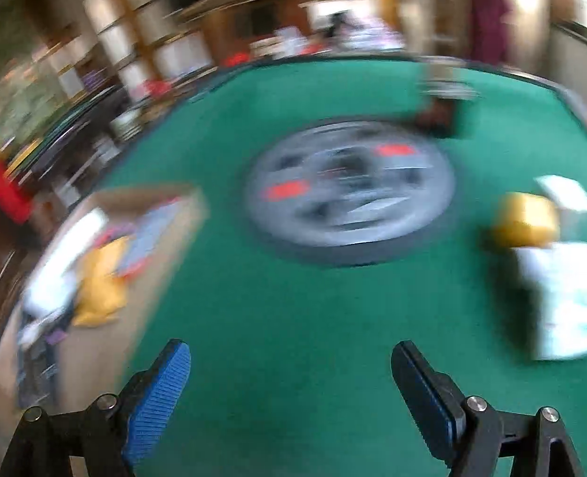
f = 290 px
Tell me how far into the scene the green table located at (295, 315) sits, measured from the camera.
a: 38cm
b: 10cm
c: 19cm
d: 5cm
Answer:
c
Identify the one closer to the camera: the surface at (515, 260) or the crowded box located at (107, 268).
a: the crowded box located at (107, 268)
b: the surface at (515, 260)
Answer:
b
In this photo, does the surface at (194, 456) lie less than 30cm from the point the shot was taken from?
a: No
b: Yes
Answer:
b
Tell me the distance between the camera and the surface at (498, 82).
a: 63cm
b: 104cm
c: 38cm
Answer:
c
